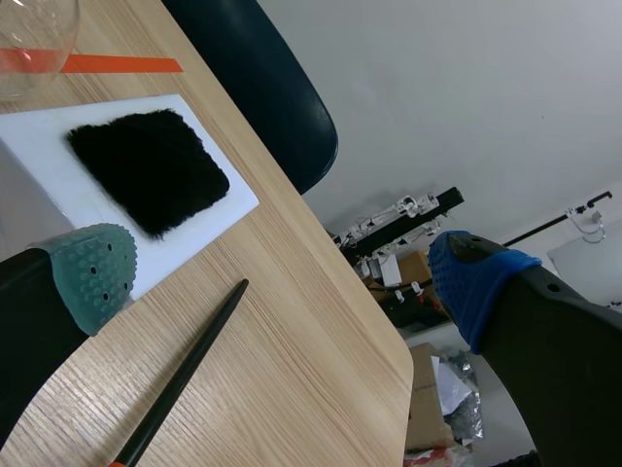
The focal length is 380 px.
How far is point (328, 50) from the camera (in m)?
1.334
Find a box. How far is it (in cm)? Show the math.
Position in the image: (429, 432)
Opposite edges: (431, 344), (431, 448)
Apparent span = 448 − 344 = 104 px
True span ≈ 53.6 cm
Depth = focal length × true span / apparent span = 380 × 53.6 / 104 = 195.8 cm
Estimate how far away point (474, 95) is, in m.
1.466
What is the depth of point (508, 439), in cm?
206.6
